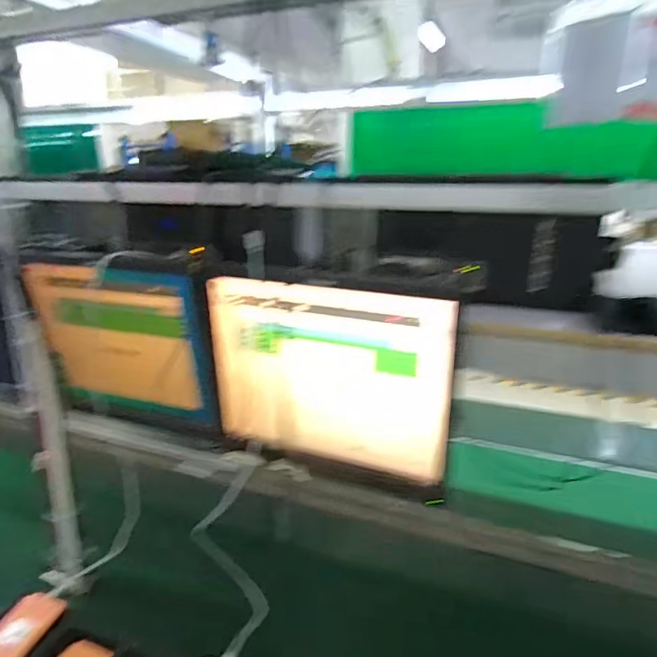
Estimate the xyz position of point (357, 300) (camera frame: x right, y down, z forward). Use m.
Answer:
(0.039, -0.036, 0.641)

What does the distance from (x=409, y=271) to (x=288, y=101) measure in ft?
4.145

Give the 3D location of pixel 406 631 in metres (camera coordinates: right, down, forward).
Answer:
(0.143, 0.555, 0.891)

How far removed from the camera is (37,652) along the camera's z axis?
0.768 meters

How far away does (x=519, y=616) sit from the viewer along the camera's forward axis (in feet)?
2.923

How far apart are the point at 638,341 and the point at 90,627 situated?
924 millimetres

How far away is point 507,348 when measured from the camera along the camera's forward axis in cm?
64.2

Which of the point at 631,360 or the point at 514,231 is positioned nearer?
the point at 631,360

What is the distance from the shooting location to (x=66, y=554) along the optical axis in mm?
1064

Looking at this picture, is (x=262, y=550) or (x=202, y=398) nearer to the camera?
(x=202, y=398)

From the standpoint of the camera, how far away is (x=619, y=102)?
0.468 metres

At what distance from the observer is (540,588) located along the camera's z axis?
926 millimetres

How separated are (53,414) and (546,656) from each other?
1.009 meters

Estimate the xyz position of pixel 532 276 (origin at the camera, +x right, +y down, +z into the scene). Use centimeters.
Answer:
(28.2, -7.1, 67.3)

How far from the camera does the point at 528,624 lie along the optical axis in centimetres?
87.6

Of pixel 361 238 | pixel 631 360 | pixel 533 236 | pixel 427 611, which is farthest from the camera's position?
pixel 427 611

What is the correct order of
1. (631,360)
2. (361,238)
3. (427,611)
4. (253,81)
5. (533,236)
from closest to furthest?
(631,360)
(533,236)
(361,238)
(427,611)
(253,81)

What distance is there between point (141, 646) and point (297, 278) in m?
0.626

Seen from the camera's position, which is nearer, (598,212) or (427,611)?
(598,212)

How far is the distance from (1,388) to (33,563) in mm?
484

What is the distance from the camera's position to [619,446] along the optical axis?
73.5 centimetres

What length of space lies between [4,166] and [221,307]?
1.648ft

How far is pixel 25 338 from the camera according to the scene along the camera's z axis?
3.029 ft
